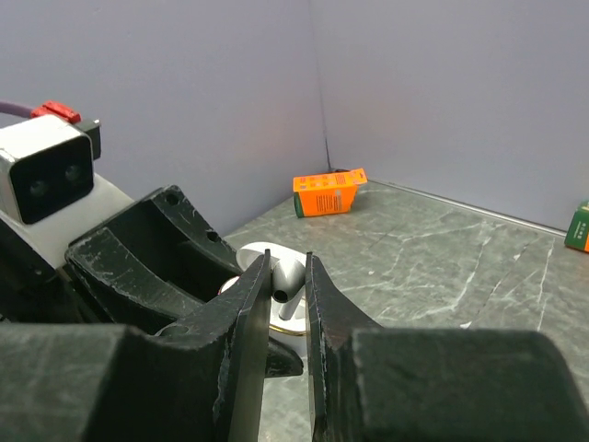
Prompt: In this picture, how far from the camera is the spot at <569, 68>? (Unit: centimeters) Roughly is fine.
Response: 56 centimeters.

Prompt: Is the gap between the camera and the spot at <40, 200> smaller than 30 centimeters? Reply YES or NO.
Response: YES.

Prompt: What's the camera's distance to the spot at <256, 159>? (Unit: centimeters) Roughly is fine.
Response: 85 centimeters.

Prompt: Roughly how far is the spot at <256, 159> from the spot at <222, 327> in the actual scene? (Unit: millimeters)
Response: 793 millimeters.

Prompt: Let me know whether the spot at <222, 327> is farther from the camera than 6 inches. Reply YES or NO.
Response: NO.

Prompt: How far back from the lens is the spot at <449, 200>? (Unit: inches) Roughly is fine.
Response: 32 inches.

